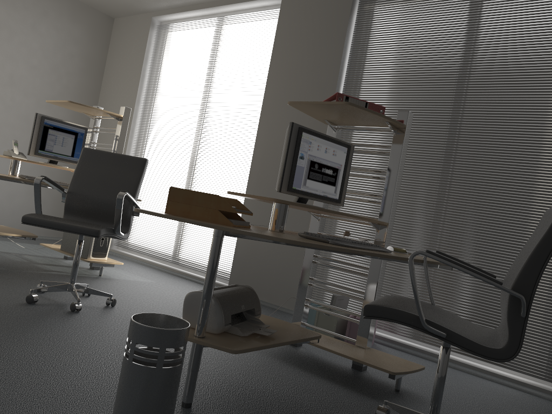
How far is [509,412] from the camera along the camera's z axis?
2.57 metres

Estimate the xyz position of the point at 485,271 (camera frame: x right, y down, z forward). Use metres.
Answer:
(0.93, 0.29, 2.13)

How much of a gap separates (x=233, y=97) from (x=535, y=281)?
153 inches

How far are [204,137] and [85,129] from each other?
1.22 meters

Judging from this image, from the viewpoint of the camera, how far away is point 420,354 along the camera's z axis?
11.3ft

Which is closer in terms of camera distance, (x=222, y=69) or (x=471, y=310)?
(x=471, y=310)

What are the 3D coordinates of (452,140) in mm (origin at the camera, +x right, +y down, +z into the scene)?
(1322, -496, 3591)

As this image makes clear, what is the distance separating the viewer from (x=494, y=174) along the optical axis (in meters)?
3.38

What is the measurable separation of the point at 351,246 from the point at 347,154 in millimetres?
886

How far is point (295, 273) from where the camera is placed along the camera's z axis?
13.7 ft

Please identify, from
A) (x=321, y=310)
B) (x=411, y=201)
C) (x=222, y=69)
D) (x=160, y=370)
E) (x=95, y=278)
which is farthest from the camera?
(x=222, y=69)

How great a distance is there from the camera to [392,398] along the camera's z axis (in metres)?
2.44

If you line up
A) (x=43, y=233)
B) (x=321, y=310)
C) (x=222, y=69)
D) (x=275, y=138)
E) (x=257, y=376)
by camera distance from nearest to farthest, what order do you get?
(x=257, y=376) → (x=321, y=310) → (x=275, y=138) → (x=222, y=69) → (x=43, y=233)

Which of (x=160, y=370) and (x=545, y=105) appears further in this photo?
(x=545, y=105)

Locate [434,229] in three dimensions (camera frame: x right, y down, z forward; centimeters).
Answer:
(119, 17, 358)

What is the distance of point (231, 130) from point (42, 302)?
2.71 meters

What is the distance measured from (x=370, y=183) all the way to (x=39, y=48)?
4278mm

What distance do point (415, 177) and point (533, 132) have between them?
0.85 m

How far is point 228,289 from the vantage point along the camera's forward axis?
219cm

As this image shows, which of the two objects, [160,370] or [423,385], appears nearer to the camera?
[160,370]

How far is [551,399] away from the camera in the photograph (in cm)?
294

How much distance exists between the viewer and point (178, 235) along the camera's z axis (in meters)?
5.19

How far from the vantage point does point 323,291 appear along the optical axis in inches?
160
